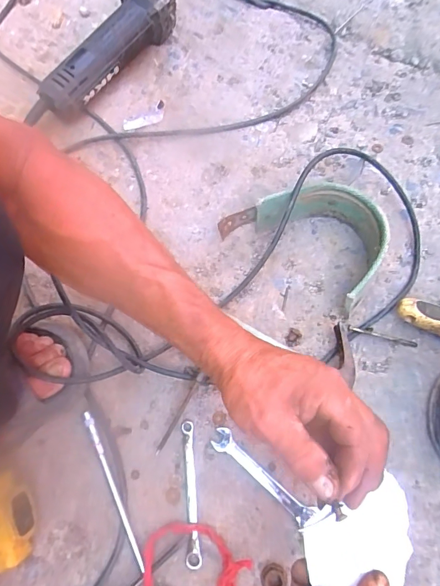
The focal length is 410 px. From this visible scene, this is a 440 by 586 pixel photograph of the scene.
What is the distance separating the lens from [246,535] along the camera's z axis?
42.4cm

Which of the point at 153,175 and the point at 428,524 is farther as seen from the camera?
the point at 153,175

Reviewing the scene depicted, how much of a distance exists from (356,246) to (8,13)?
2.211 ft

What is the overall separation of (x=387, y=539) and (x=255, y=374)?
5.51 inches

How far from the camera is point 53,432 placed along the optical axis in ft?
1.53

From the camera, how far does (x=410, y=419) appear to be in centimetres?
45.5

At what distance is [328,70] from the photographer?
24.38 inches

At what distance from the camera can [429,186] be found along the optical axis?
550 millimetres

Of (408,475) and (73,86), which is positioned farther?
(73,86)

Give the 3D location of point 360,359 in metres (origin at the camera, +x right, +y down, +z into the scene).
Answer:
(0.163, 0.077, 0.479)

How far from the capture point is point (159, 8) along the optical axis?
0.59 m

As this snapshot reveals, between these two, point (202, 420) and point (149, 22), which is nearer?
point (202, 420)

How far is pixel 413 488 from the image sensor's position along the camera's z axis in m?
0.44

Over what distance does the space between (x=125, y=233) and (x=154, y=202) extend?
0.24m

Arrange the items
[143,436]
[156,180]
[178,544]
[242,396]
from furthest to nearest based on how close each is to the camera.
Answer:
[156,180], [143,436], [178,544], [242,396]

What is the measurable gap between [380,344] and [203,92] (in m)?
0.44

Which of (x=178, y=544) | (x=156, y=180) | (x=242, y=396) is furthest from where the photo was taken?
(x=156, y=180)

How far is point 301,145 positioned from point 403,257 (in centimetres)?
21.1

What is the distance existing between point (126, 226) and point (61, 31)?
0.54 metres

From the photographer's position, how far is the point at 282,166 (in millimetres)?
571

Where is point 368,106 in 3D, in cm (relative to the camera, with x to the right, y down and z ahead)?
(21.6, -27.1, 59.8)

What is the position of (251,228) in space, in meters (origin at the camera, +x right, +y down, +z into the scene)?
(0.040, -0.083, 0.530)

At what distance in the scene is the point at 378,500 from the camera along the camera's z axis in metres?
0.29
